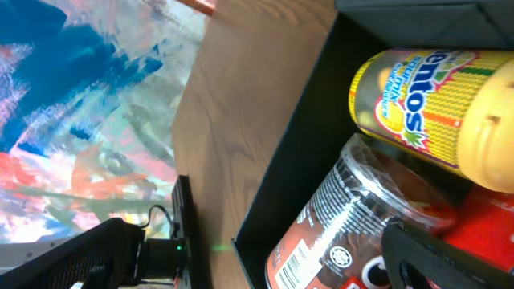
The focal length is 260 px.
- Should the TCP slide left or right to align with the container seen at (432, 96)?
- Right
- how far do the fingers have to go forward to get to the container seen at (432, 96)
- 4.0 cm
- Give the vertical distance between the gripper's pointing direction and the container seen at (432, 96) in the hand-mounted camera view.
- Up 4.3 cm
